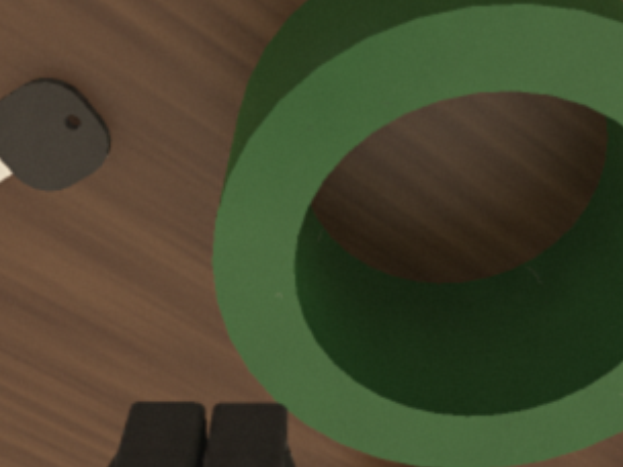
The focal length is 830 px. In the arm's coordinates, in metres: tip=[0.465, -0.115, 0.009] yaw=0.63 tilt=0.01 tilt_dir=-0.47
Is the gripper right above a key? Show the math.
Key: at (37, 142)
Spot straight below the gripper: (243, 234)
Offset right in the picture ≈ -0.052 m
Offset up in the picture ≈ -0.004 m
Picture right, in the arm's axes = (cos(yaw), sin(yaw)) = (cos(0.63), sin(0.63)) = (0.808, 0.589)
Picture up, in the arm's axes = (-sin(yaw), cos(yaw)) = (-0.589, 0.808)
Move = offset right × picture right + offset up × picture up = -0.052 × (0.808, 0.589) + (-0.004) × (-0.589, 0.808) = (-0.040, -0.034) m
Target = tip + move = (0.465, -0.115) + (-0.040, -0.034) = (0.425, -0.149) m
Distance to move = √((-0.040)² + (-0.034)²) = 0.052 m
Lined up (within 0.02 m)? 0.052 ≥ 0.02, so no
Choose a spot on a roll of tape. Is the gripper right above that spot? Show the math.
Roll of tape: at (535, 320)
Spot straight below the gripper: (243, 234)
Offset right in the picture ≈ 0.067 m
Offset up in the picture ≈ -0.040 m
Picture right, in the arm's axes = (cos(yaw), sin(yaw)) = (cos(0.63), sin(0.63)) = (0.808, 0.589)
Picture up, in the arm's axes = (-sin(yaw), cos(yaw)) = (-0.589, 0.808)
Move = offset right × picture right + offset up × picture up = 0.067 × (0.808, 0.589) + (-0.040) × (-0.589, 0.808) = (0.078, 0.007) m
Target = tip + move = (0.465, -0.115) + (0.078, 0.007) = (0.543, -0.108) m
Distance to move = √(0.078² + 0.007²) = 0.078 m
Lined up (within 0.02 m)? 0.078 ≥ 0.02, so no
